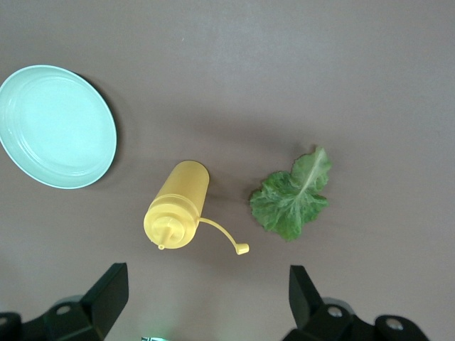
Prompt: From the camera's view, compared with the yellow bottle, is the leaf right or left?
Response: right

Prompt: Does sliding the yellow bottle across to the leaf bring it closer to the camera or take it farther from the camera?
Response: farther

